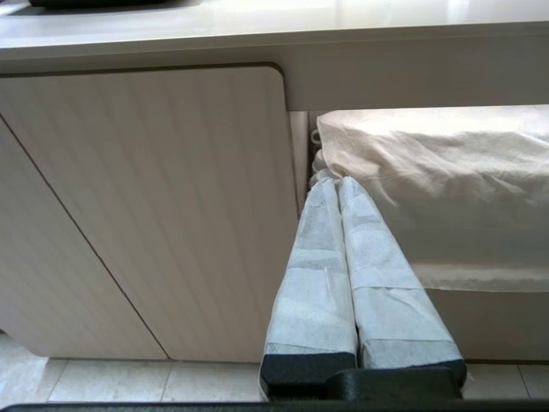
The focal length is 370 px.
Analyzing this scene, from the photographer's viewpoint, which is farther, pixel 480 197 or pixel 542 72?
pixel 480 197

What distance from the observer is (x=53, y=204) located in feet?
2.24

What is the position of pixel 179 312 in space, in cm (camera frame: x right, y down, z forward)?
(-22.2, 25.2, 89.6)

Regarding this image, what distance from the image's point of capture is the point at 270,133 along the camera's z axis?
1.732 ft

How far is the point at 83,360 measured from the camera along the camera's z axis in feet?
3.83

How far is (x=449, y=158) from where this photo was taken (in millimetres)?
727

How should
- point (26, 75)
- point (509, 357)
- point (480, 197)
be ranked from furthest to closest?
1. point (509, 357)
2. point (480, 197)
3. point (26, 75)

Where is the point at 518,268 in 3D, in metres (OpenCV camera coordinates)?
(0.500, 0.127, 0.718)

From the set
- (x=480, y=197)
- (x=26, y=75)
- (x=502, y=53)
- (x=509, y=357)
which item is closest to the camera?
(x=502, y=53)

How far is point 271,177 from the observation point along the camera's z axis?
22.92 inches

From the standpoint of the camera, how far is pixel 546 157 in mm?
691

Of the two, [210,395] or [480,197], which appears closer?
[480,197]

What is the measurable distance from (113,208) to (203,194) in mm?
170

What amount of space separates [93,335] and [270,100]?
2.861 ft

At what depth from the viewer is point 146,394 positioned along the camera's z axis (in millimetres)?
1059

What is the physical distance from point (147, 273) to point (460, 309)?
686 mm

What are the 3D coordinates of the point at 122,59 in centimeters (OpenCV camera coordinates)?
(-19.1, -18.6, 48.8)

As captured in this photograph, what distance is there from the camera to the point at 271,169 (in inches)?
22.50

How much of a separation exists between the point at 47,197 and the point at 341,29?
0.56 metres

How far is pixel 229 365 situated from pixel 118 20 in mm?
908

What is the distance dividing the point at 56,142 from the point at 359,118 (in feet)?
1.82

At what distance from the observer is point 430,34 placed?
0.42m

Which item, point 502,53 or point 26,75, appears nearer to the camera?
point 502,53
